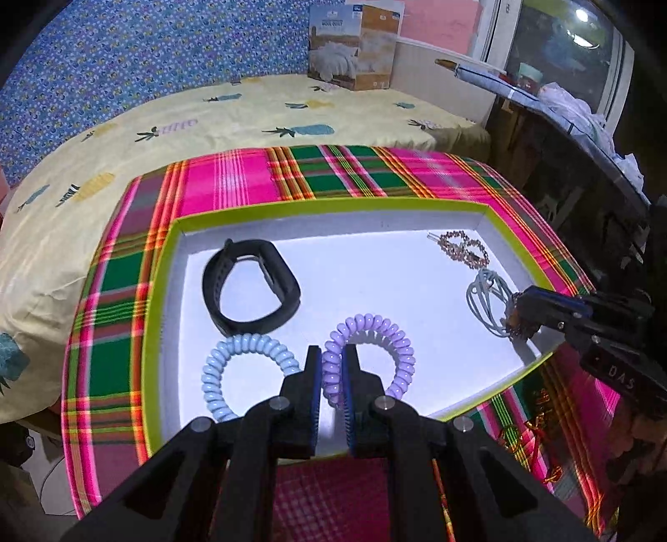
> Of the two, the point at (465, 173) and the point at (245, 405), which one is farther back?
the point at (465, 173)
> Tell me the distance between the camera and the point at (163, 337).
0.114 meters
> please estimate depth for the point at (326, 289)
0.166 meters
> The point at (480, 190) and the point at (460, 276): which of them is farther from the lens?
the point at (480, 190)
> Please tell me the depth of the point at (217, 273) as seen from the camera.
0.147 meters
> How far from the point at (465, 173) is the point at (460, 276)?
0.236 meters
> What's the distance between the point at (480, 190) and the point at (326, 289)?
0.290 meters
